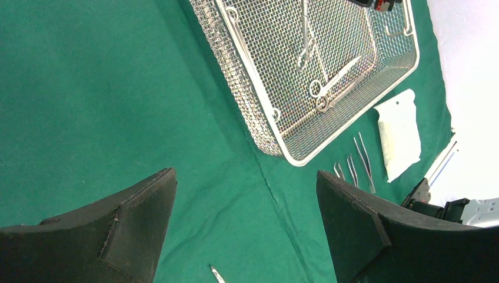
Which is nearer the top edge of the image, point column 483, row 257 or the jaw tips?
The jaw tips
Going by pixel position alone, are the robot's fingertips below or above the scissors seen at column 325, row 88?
Below
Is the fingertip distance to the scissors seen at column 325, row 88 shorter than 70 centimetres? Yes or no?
Yes
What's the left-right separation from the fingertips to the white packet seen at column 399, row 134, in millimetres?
Right: 290 millimetres
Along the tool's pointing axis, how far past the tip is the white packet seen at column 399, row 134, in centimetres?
~24.2 centimetres
